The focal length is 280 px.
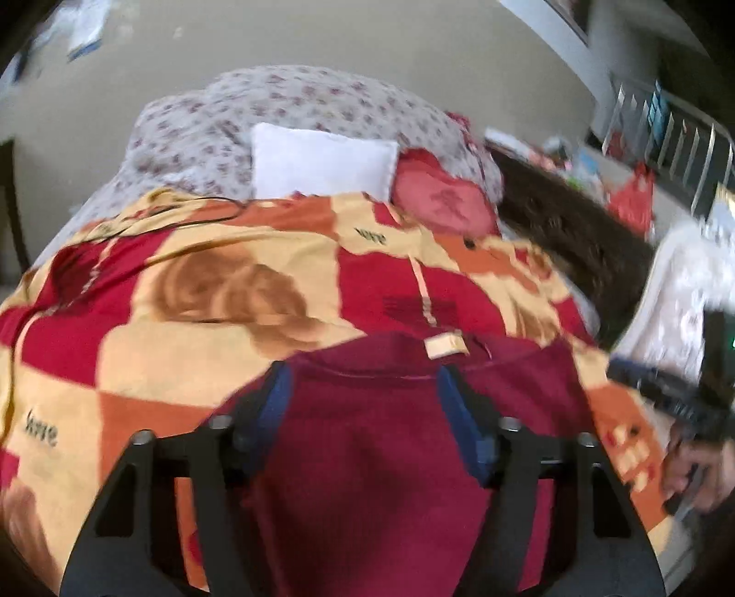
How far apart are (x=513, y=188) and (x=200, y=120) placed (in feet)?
4.193

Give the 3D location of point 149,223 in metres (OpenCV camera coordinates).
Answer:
(-0.321, -0.114, 0.325)

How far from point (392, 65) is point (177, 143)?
2.903 ft

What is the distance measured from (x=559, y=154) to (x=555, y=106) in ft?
1.286

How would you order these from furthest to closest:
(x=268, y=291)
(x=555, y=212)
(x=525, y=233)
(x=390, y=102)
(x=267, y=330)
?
(x=525, y=233), (x=555, y=212), (x=390, y=102), (x=268, y=291), (x=267, y=330)

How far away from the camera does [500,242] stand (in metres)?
0.732

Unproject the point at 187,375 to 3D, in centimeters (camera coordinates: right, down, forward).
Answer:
(-13.5, 5.8, 18.1)

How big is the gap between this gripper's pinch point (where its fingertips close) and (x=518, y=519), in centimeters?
9.7

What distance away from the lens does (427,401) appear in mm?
223

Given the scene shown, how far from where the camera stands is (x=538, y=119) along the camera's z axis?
1203 millimetres

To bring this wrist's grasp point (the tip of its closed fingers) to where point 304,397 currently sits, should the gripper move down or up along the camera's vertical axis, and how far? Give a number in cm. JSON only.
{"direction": "down", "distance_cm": 3.7}

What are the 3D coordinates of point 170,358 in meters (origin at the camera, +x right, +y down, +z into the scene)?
(-0.152, 0.046, 0.181)

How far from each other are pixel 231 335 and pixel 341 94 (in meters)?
0.773

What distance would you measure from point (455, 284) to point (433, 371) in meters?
0.238

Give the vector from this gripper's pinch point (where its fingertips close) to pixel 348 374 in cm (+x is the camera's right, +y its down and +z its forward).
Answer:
(-1.2, 2.4, 8.4)

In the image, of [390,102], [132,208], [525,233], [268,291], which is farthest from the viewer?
[525,233]

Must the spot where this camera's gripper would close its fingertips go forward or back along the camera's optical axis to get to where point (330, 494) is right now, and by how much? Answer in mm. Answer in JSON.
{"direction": "forward", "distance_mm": 23}

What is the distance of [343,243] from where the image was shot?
42.3 cm

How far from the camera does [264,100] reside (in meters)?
0.599

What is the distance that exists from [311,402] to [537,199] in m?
1.261

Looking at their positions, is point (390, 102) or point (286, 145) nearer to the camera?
point (286, 145)

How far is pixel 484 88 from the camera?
1.023 m

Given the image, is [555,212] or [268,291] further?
[555,212]

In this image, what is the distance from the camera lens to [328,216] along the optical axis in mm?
447

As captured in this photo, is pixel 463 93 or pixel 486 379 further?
pixel 463 93

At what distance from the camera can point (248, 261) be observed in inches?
12.06

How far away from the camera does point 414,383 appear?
0.756 feet
